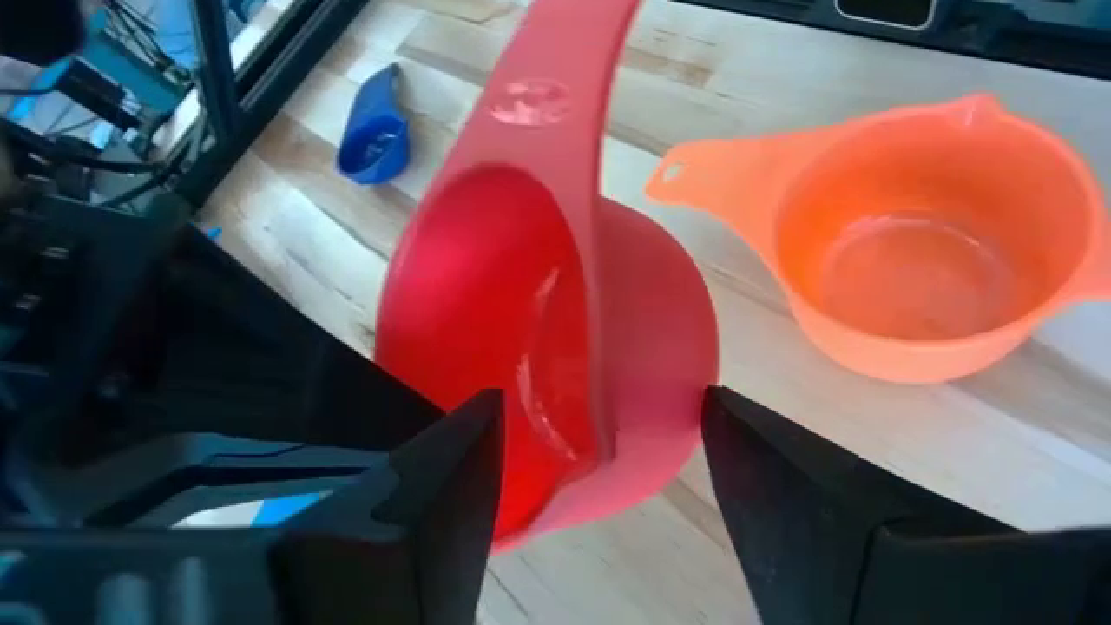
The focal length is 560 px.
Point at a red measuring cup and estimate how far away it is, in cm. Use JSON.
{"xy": [545, 297], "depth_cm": 14.3}
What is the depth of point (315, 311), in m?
0.36
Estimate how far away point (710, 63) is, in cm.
29.8
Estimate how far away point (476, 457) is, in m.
0.08
